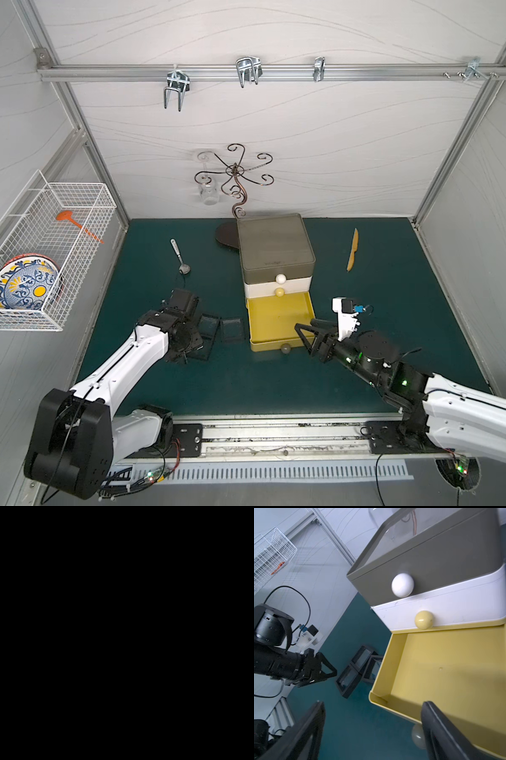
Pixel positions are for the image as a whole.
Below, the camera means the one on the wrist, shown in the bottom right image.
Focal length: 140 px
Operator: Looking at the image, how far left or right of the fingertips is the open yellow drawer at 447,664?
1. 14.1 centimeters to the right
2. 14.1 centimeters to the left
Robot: 1.
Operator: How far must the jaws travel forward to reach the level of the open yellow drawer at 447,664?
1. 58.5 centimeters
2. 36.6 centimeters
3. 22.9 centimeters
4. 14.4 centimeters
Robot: 4.
